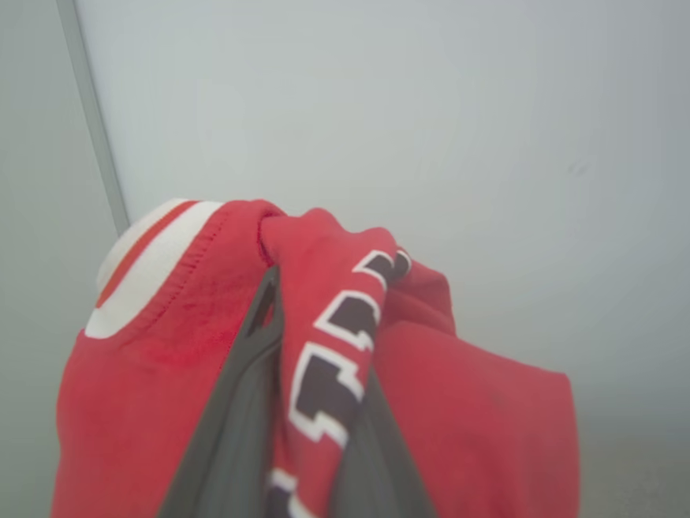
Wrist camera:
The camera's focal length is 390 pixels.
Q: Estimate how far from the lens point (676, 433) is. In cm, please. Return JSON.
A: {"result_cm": 57.8}
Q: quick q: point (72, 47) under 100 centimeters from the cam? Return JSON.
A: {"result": true}
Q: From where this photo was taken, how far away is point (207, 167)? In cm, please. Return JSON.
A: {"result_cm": 59.4}
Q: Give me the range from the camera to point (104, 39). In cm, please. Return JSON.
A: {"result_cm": 55.5}
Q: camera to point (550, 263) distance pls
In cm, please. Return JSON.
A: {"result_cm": 53.1}
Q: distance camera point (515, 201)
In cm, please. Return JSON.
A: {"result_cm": 51.2}
